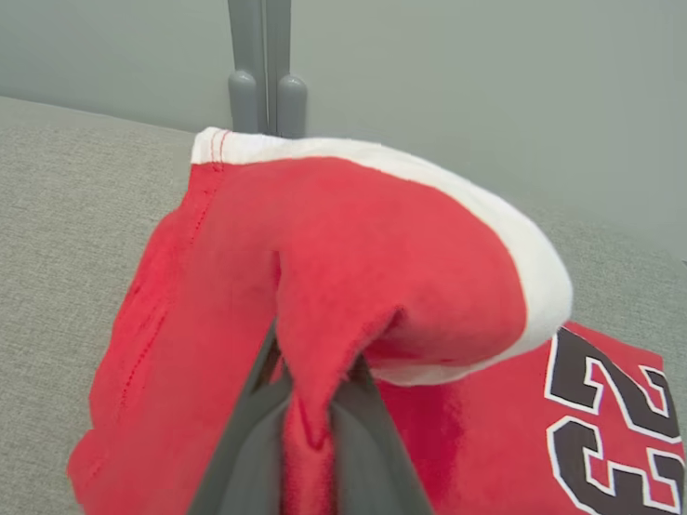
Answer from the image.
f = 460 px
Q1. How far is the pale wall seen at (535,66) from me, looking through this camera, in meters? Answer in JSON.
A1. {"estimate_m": 0.547}

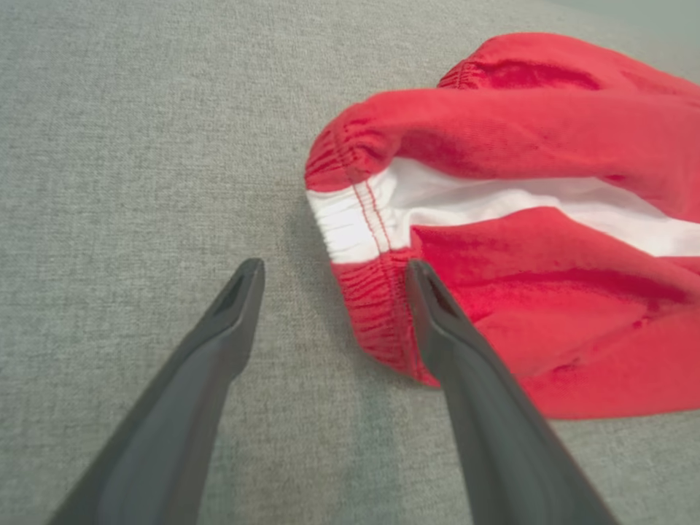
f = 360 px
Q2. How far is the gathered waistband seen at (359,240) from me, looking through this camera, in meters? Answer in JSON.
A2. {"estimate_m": 0.105}

